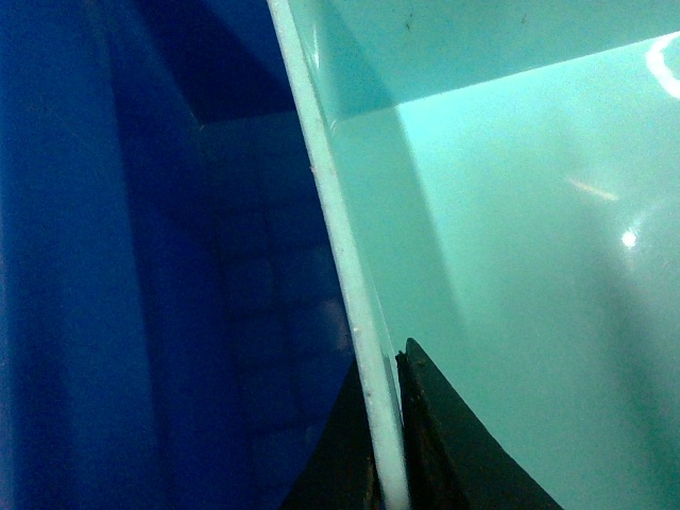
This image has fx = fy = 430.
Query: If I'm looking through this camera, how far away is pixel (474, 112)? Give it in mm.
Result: 175
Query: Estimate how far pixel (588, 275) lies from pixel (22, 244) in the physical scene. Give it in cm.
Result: 17.9
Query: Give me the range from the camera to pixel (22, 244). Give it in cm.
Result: 8.8
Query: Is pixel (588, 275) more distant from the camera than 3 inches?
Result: Yes
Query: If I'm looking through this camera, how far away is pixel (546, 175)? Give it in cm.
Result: 17.2
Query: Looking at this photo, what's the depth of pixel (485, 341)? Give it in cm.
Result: 15.9
